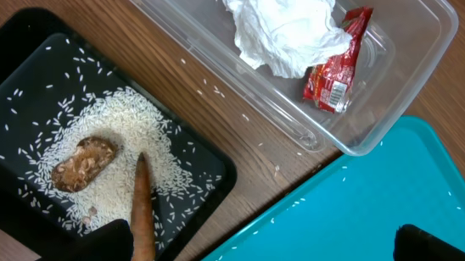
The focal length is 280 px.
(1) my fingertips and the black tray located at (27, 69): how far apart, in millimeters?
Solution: 338 millimeters
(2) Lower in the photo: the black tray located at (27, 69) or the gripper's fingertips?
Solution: the gripper's fingertips
